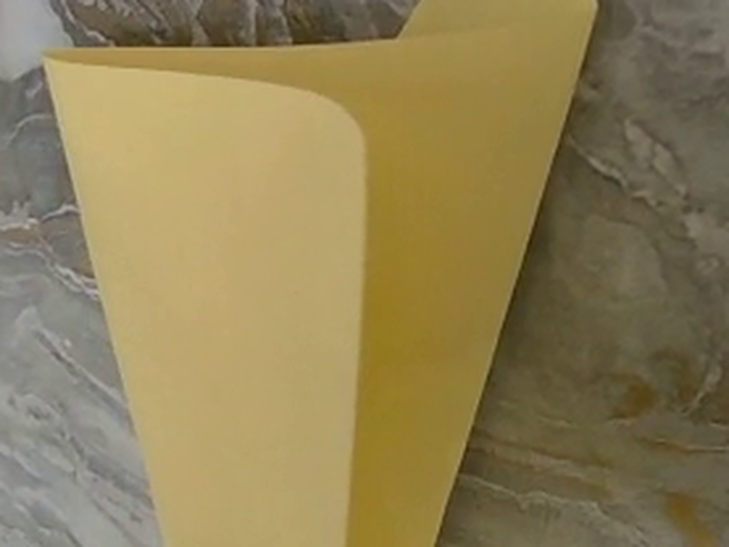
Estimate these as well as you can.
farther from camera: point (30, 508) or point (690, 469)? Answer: point (30, 508)
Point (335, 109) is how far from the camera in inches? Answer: ~3.3 inches
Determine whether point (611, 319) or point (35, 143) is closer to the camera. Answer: point (611, 319)
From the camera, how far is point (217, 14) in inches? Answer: ~4.7 inches
